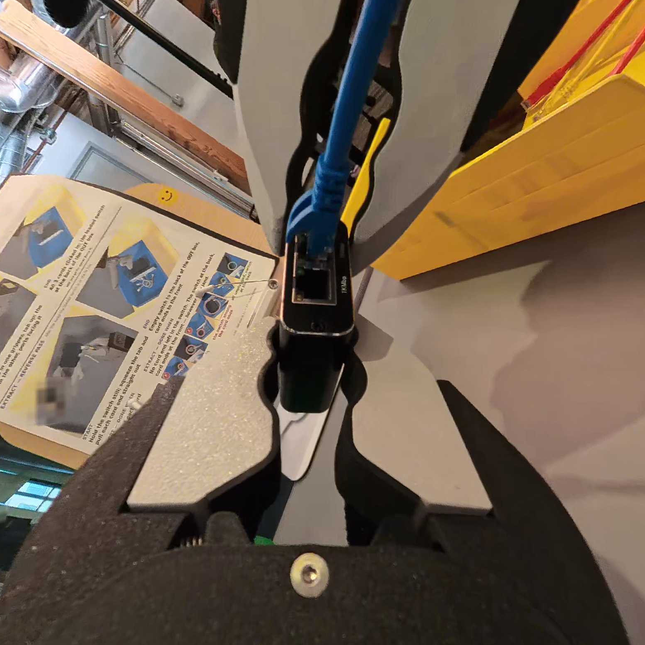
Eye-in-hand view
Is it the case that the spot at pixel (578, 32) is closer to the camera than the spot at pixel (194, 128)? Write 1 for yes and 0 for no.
1
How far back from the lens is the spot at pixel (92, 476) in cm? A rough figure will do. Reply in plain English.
The depth is 6cm.
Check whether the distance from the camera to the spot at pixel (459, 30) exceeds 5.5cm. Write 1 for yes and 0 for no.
1
